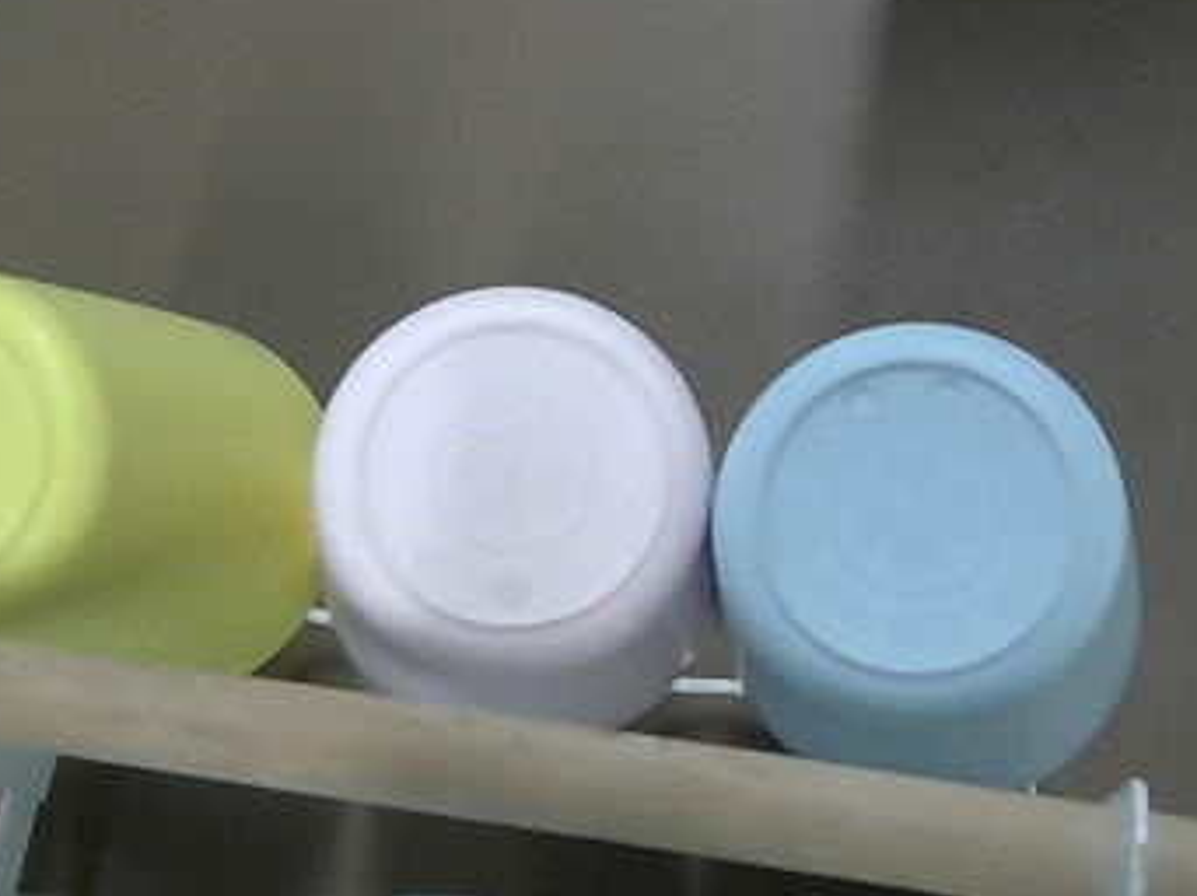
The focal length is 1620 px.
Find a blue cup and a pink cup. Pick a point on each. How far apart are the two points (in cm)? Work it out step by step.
Blue cup: pixel (925, 540), depth ≈ 22.3 cm
Pink cup: pixel (516, 491), depth ≈ 23.1 cm
Gap in the image plane ≈ 5.8 cm
Depth gap = 23.1 - 22.3 = 0.8 cm
Distance = sqrt(gap in the image plane^2 + depth gap^2) = sqrt(5.8^2 + 0.8^2) = 5.9 cm
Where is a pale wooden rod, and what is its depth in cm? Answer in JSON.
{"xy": [488, 785], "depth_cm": 20.2}
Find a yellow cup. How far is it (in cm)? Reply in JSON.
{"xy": [12, 470], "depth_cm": 23.7}
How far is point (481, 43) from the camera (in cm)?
43.8
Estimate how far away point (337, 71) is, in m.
0.438
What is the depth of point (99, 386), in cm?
24.2
